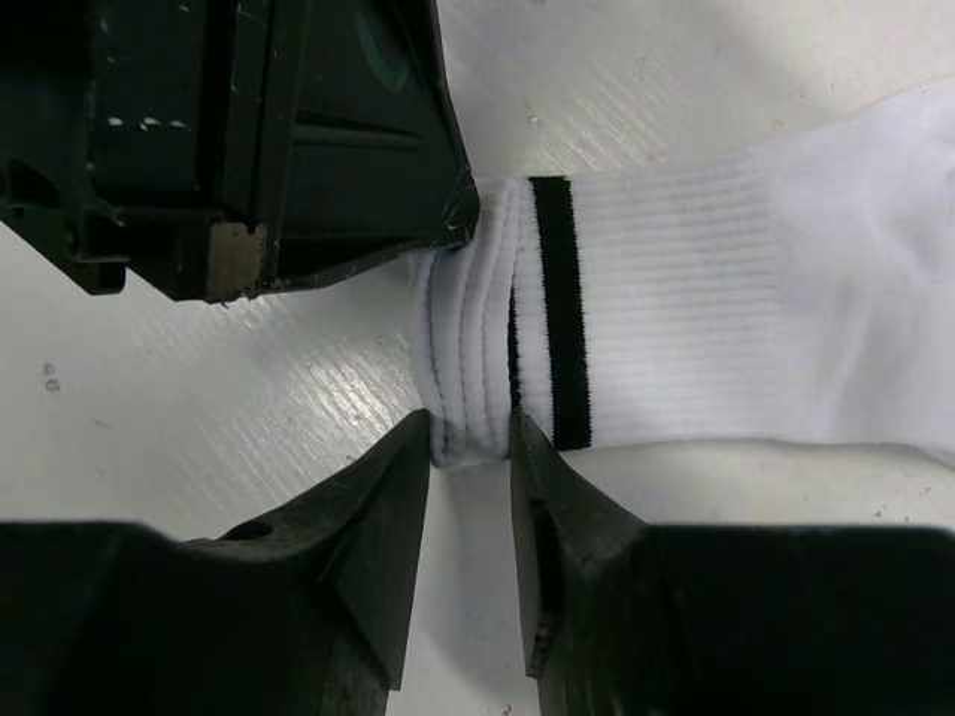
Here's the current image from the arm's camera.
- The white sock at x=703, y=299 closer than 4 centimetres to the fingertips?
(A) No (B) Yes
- A
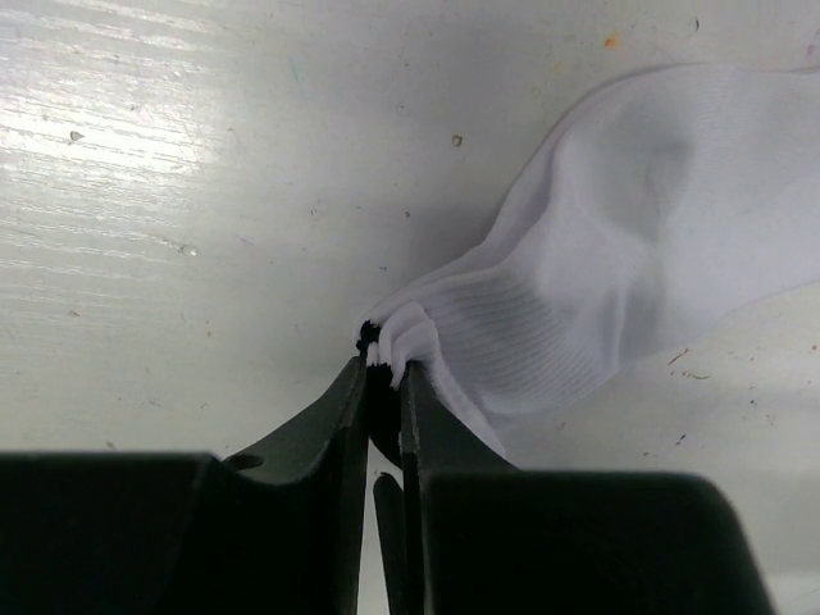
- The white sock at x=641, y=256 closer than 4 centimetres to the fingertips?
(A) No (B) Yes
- A
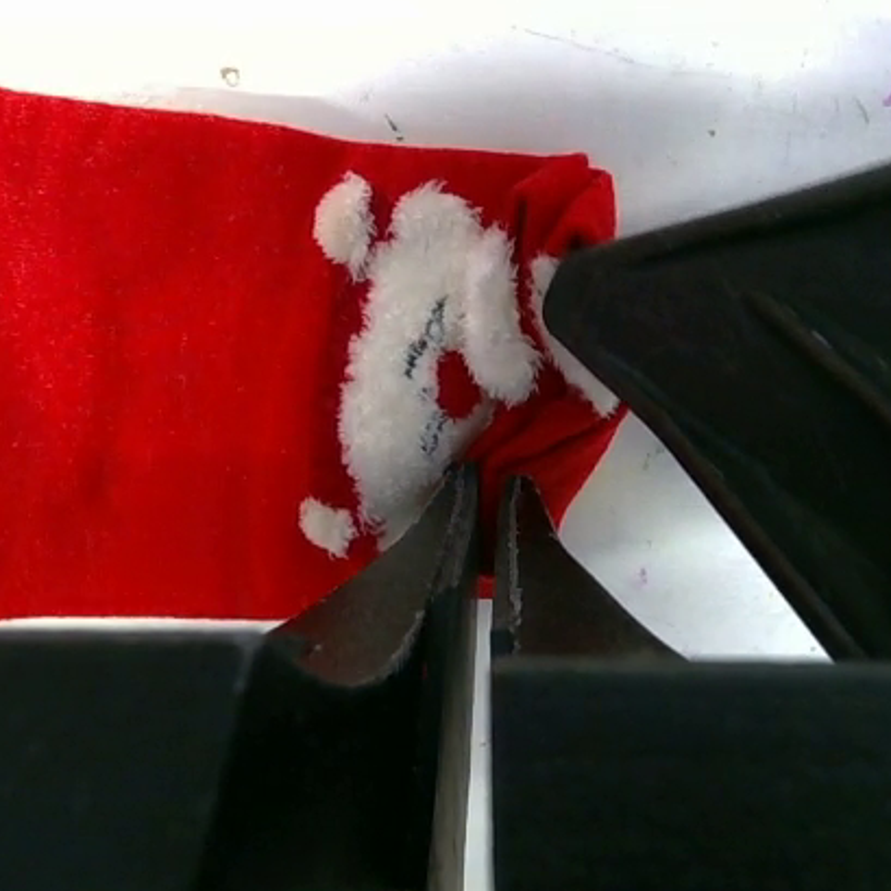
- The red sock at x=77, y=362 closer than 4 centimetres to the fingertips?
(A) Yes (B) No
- B
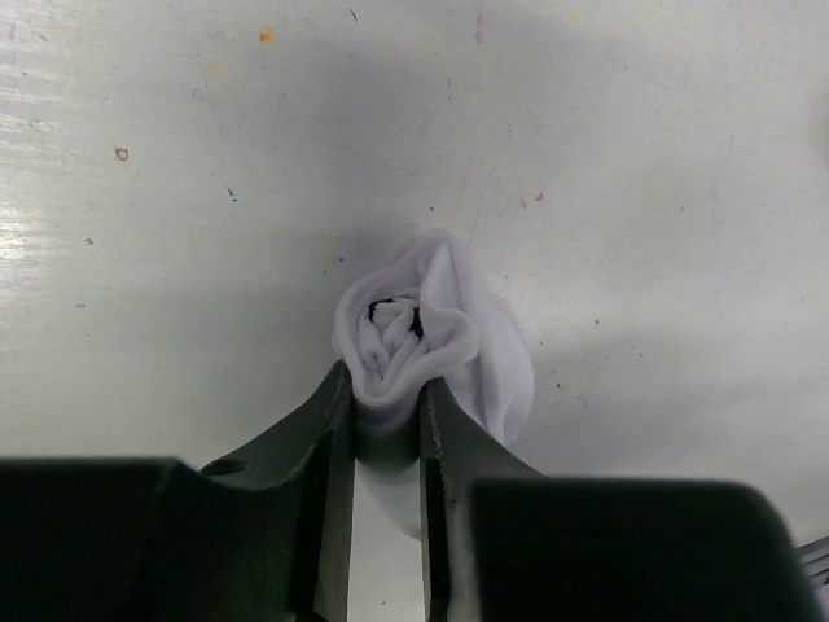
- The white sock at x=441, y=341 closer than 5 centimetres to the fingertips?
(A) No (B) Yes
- B
